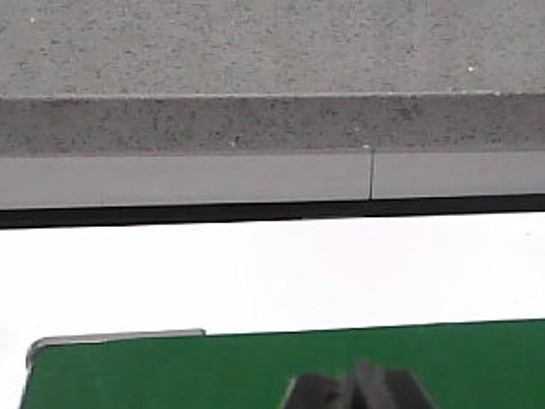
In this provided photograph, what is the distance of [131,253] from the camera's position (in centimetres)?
58.4

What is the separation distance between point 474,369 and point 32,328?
0.262 m

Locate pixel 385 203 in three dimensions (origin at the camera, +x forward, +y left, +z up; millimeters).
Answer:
(614, -78, 1)

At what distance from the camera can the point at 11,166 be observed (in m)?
0.589

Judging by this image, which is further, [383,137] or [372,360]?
[383,137]

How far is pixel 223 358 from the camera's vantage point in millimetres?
410

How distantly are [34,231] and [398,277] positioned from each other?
0.239 metres

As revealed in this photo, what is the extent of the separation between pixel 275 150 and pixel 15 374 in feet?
0.666

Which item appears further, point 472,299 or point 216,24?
point 216,24

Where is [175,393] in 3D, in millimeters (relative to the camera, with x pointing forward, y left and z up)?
(395, 42, -82)

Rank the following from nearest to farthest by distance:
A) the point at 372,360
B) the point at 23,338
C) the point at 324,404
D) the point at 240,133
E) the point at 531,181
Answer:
the point at 324,404 → the point at 372,360 → the point at 23,338 → the point at 240,133 → the point at 531,181

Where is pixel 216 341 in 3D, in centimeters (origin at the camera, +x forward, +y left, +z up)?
(41.8, 2.6, -6.3)

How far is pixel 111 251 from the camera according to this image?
58.6 cm

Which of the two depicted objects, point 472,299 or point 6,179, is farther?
point 6,179

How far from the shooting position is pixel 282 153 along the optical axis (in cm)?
58.3

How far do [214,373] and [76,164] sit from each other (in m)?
0.232

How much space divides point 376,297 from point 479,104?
136 mm

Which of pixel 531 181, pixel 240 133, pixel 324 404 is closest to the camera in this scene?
pixel 324 404

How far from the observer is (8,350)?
516 millimetres

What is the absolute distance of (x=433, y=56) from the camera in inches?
23.16

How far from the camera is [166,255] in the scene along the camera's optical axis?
58.1 cm

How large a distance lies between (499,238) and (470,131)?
0.248ft

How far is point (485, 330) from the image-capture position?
0.418 metres
